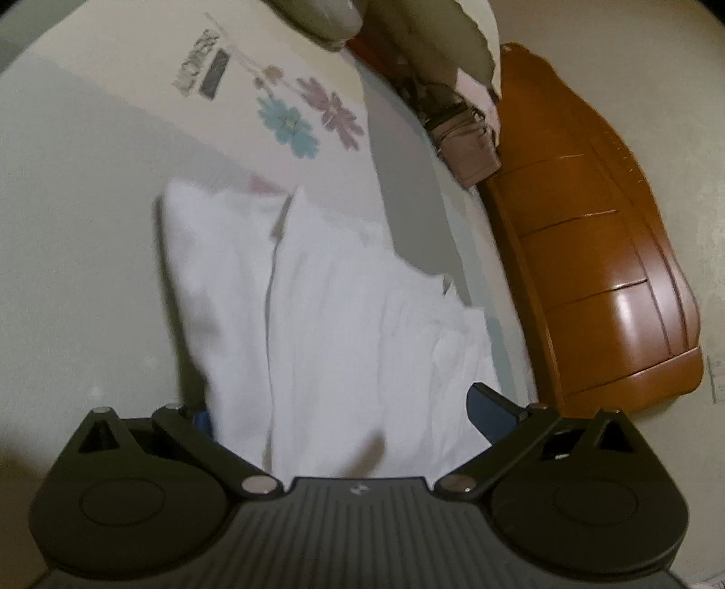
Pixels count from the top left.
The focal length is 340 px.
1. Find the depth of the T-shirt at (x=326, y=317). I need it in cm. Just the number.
17.9
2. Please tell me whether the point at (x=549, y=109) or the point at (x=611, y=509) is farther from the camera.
point at (x=549, y=109)
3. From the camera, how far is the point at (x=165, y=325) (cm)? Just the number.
12.2
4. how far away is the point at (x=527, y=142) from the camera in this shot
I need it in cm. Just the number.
104.6
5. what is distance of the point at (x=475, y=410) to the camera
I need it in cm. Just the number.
12.7
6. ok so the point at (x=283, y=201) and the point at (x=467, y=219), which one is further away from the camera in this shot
point at (x=467, y=219)
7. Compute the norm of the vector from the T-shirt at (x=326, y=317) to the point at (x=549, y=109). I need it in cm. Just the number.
142.6
